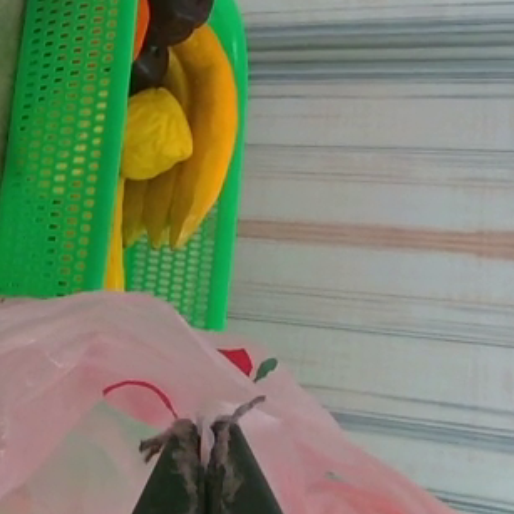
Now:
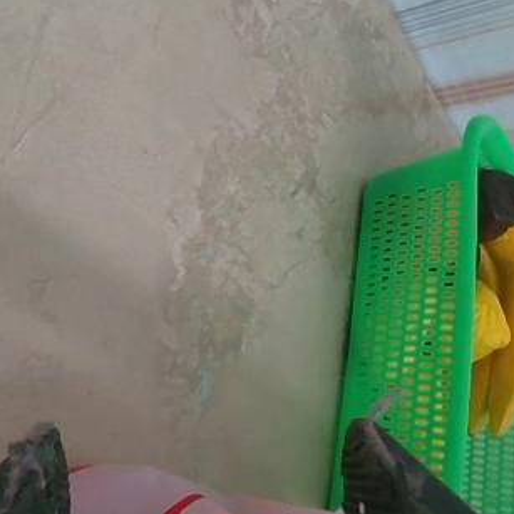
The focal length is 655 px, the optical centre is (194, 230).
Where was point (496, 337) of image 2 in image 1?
[176, 148]
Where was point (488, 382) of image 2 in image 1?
[171, 196]
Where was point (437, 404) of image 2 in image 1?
[85, 213]
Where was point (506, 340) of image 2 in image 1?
[187, 152]
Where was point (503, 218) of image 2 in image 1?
[184, 16]
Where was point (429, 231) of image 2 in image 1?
[91, 22]
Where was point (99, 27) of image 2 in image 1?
out of view
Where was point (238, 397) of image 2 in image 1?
out of view
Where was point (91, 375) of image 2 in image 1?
out of view
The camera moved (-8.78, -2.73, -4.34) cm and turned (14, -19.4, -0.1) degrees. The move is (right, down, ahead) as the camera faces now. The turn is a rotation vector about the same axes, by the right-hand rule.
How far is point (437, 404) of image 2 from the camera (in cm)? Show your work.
Same point in image 1: (85, 213)
Lens distortion: small
With the camera's turn undone = (85, 213) rotated by (-14, 19.4, 0.1) degrees = (310, 377)
Parallax in x = 310 - 437 = -127 px
Pixels from centre = 310 - 194 = 116 px
Depth = (focal length · move right - pixels from centre · move ahead) / parallax = (655 · (-8.78) - 116 · (-4.34)) / (-127) = (-5750.9 - (-503.44)) / (-127) = -5247.46 / (-127) = 41.3 cm
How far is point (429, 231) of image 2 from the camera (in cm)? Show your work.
Same point in image 1: (91, 22)
Lens distortion: small
With the camera's turn undone = (91, 22) rotated by (-14, 19.4, 0.1) degrees = (316, 189)
Parallax in x = 316 - 429 = -113 px
Pixels from centre = 316 - 194 = 122 px
Depth = (focal length · move right - pixels from centre · move ahead) / parallax = (655 · (-8.78) - 122 · (-4.34)) / (-113) = (-5750.9 - (-529.48)) / (-113) = -5221.42 / (-113) = 46.2 cm
